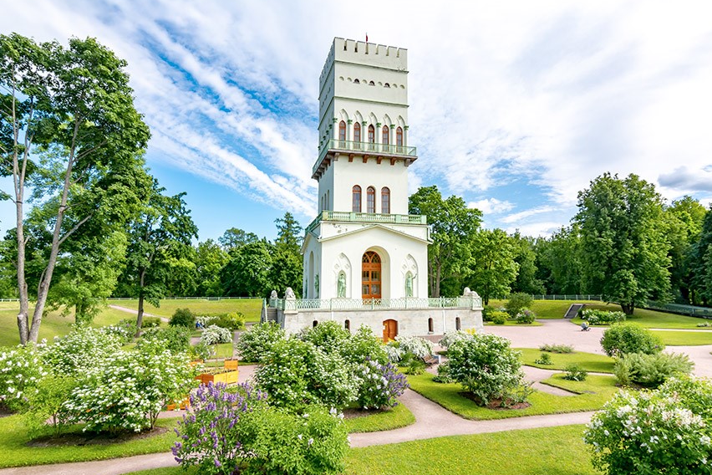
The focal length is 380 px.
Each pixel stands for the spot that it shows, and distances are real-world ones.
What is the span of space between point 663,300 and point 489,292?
17185 millimetres

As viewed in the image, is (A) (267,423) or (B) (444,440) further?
(B) (444,440)

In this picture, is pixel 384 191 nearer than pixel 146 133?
No

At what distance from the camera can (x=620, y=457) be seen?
5.62 metres

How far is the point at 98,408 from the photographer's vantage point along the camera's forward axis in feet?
27.1

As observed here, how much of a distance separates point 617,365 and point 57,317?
3872cm

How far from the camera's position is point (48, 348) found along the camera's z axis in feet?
40.9

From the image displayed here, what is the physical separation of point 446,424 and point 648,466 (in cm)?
566

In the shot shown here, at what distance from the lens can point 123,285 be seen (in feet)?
103

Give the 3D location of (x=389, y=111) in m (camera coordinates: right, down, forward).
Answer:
(2.69, -10.16, 31.02)

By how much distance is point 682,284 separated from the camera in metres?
46.0

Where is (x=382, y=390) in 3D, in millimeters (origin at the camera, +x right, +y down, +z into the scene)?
(769, 4409, 11053)

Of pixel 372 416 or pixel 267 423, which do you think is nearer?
pixel 267 423

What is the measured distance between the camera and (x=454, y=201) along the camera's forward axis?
119ft

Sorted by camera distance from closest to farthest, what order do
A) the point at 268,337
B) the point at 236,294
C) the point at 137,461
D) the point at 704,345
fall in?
the point at 137,461 → the point at 268,337 → the point at 704,345 → the point at 236,294

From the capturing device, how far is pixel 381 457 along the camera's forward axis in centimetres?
805

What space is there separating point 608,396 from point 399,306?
14622 mm

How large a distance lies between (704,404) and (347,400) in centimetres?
732

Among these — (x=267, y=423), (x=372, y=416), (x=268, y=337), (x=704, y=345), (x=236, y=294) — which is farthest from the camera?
(x=236, y=294)

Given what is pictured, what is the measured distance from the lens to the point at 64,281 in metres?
21.8

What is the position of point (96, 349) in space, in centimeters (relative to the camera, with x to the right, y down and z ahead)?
(-837, 360, 1252)

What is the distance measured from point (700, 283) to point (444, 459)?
49183 millimetres

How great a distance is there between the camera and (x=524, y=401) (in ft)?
38.6
